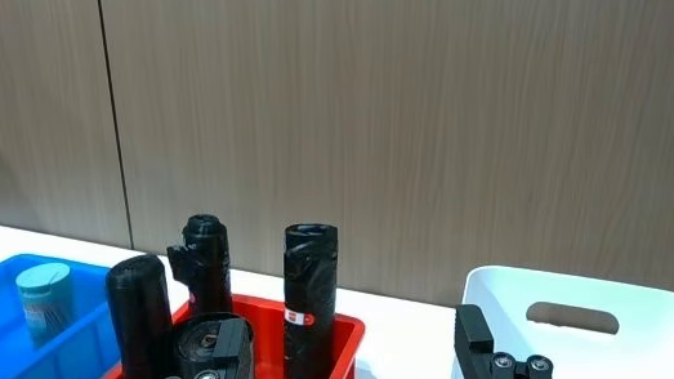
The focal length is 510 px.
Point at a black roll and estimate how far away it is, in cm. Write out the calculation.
Location: (309, 258)
Opposite edges: (285, 316), (333, 316)
Size in pixels = 333 − 285 = 48 px
Actual size ≈ 4.1 cm
Depth = focal length × actual size / size in pixels = 510 × 4.1 / 48 = 43.6 cm
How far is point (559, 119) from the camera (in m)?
0.515
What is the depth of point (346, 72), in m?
0.571
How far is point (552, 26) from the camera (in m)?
0.491
